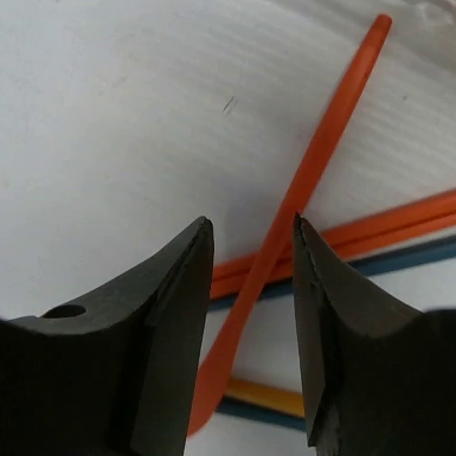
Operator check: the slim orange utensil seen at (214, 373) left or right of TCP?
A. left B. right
A
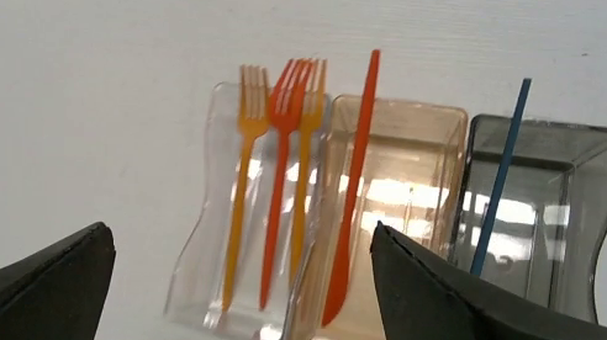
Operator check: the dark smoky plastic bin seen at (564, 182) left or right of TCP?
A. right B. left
A
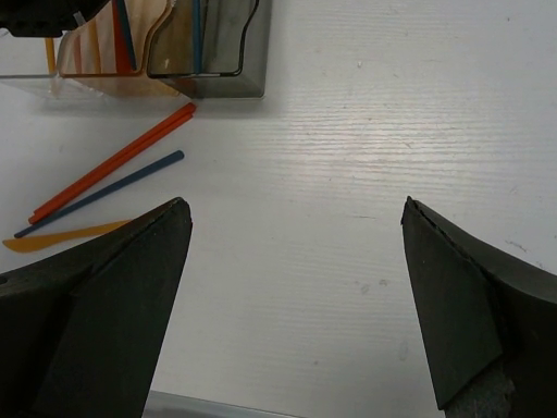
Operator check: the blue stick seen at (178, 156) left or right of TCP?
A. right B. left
B
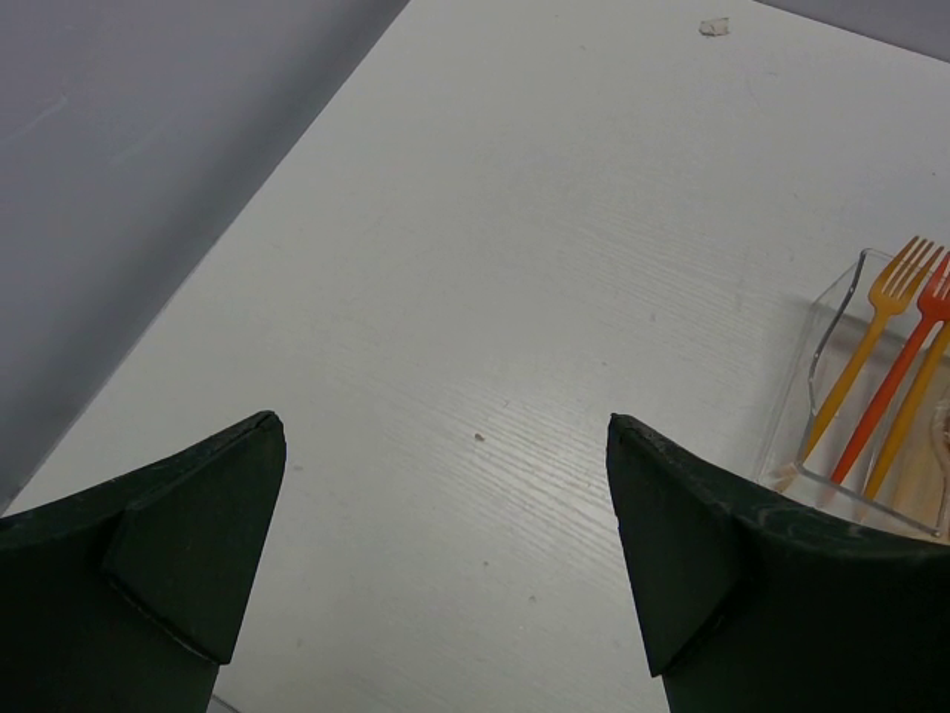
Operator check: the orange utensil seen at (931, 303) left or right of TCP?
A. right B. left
A
